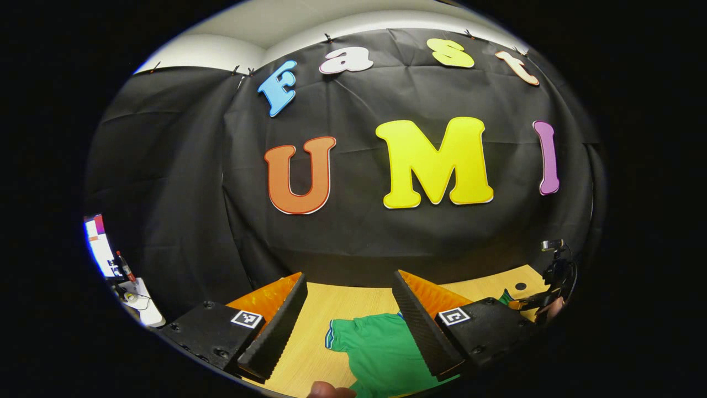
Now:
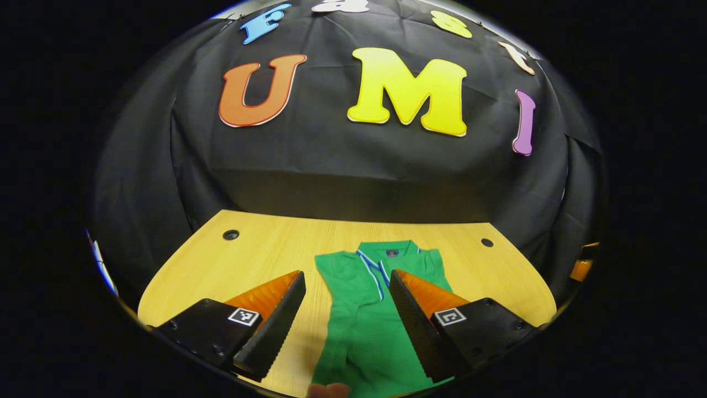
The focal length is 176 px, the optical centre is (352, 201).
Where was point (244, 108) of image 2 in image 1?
[293, 197]
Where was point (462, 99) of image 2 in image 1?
[484, 160]
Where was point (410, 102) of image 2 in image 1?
[437, 180]
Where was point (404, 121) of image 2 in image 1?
[434, 201]
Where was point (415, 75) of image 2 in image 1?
[437, 147]
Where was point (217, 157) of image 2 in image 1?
[273, 236]
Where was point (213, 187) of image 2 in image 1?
[271, 260]
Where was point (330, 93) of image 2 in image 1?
[365, 182]
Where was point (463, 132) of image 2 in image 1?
[490, 197]
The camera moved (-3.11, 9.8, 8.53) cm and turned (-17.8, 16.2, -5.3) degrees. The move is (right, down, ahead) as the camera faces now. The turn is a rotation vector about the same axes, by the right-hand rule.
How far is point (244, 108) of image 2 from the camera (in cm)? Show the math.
In image 1: (293, 197)
Lens distortion: too large to triangulate
Depth by eye ≈ 37.8 cm
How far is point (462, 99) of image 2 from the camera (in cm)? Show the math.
In image 1: (484, 160)
Lens distortion: too large to triangulate
Depth by eye ≈ 35.0 cm
